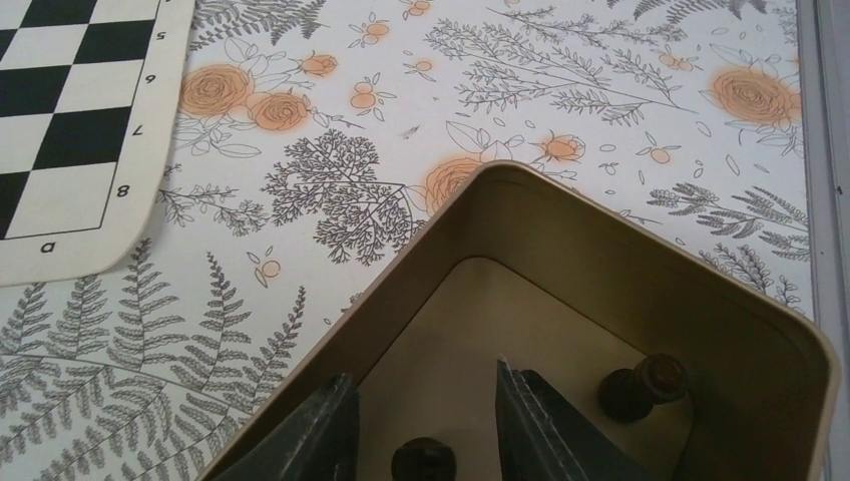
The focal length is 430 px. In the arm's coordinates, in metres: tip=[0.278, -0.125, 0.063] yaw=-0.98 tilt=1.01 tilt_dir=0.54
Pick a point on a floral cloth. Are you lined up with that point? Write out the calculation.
Floral cloth: at (352, 99)
Spot straight below the gripper: (424, 435)
Gap right in the picture ≈ -0.041 m
Gap up in the picture ≈ 0.160 m
Picture right, in the arm's axes = (cos(yaw), sin(yaw)) = (cos(-0.98), sin(-0.98)) = (0.557, -0.830)
Picture up, in the arm's axes = (-sin(yaw), cos(yaw)) = (0.830, 0.557)
Move = gap right × picture right + gap up × picture up = -0.041 × (0.557, -0.830) + 0.160 × (0.830, 0.557) = (0.110, 0.123) m
Goal = tip + move = (0.278, -0.125) + (0.110, 0.123) = (0.388, -0.002) m
Length of the move = √(0.110² + 0.123²) = 0.165 m
Lined up (within 0.02 m)? 0.165 ≥ 0.02, so no
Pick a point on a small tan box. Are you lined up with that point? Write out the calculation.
Small tan box: at (532, 281)
Spot straight below the gripper: (424, 435)
Gap right in the picture ≈ 0.041 m
Gap up in the picture ≈ 0.056 m
Picture right, in the arm's axes = (cos(yaw), sin(yaw)) = (cos(-0.98), sin(-0.98)) = (0.557, -0.830)
Picture up, in the arm's axes = (-sin(yaw), cos(yaw)) = (0.830, 0.557)
Move = gap right × picture right + gap up × picture up = 0.041 × (0.557, -0.830) + 0.056 × (0.830, 0.557) = (0.069, -0.003) m
Goal = tip + move = (0.278, -0.125) + (0.069, -0.003) = (0.347, -0.128) m
Length of the move = √(0.069² + (-0.003)²) = 0.069 m
Lined up (within 0.02 m)? 0.069 ≥ 0.02, so no
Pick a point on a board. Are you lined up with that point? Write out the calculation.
Board: at (92, 52)
Spot straight below the gripper: (424, 435)
Gap right in the picture ≈ -0.187 m
Gap up in the picture ≈ 0.190 m
Picture right, in the arm's axes = (cos(yaw), sin(yaw)) = (cos(-0.98), sin(-0.98)) = (0.557, -0.830)
Picture up, in the arm's axes = (-sin(yaw), cos(yaw)) = (0.830, 0.557)
Move = gap right × picture right + gap up × picture up = -0.187 × (0.557, -0.830) + 0.190 × (0.830, 0.557) = (0.054, 0.261) m
Goal = tip + move = (0.278, -0.125) + (0.054, 0.261) = (0.332, 0.136) m
Length of the move = √(0.054² + 0.261²) = 0.267 m
Lined up (within 0.02 m)? 0.267 ≥ 0.02, so no
